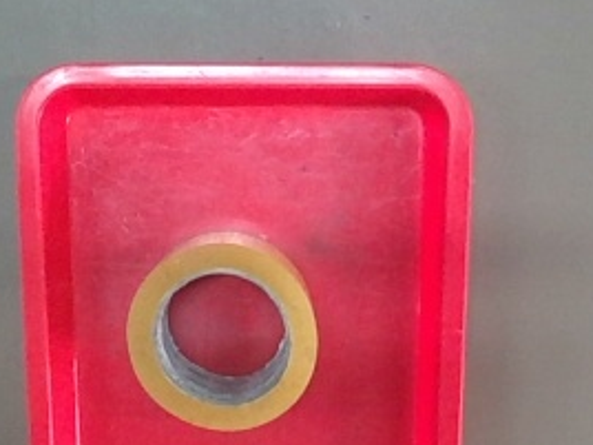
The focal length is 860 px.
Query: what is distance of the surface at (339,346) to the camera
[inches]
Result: I'd say 21.3in.
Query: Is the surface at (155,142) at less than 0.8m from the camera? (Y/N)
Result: Y
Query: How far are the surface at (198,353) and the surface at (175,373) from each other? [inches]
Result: Around 1.4in.
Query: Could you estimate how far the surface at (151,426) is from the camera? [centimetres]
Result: Depth: 54.6cm.
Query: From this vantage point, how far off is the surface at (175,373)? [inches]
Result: It's 20.0in away.
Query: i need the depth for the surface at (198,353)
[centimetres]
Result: 54.2cm, roughly.
